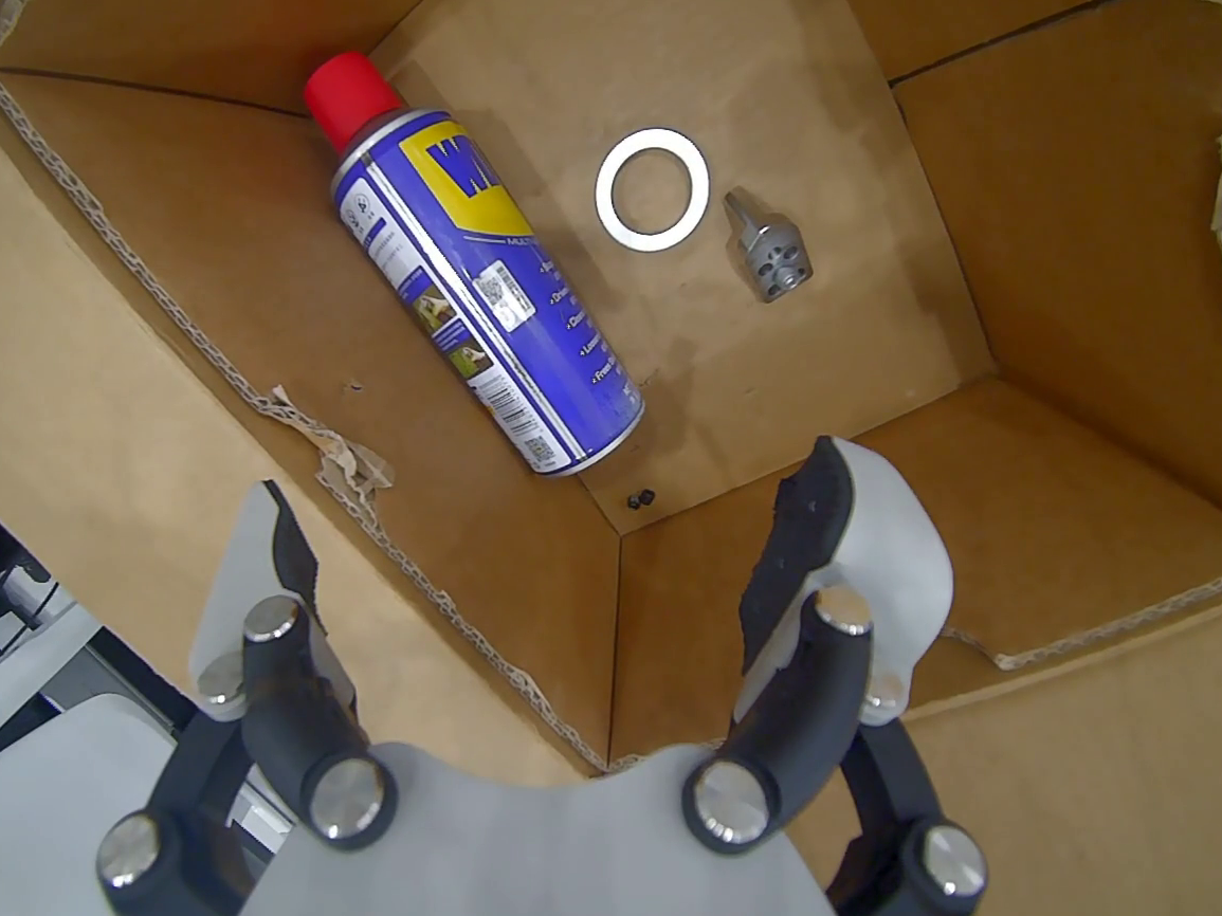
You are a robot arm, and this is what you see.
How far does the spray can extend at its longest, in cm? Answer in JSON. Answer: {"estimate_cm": 19.7}
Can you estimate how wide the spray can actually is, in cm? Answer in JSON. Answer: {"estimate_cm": 6.2}
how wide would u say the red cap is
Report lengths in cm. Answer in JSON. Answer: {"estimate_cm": 3.2}
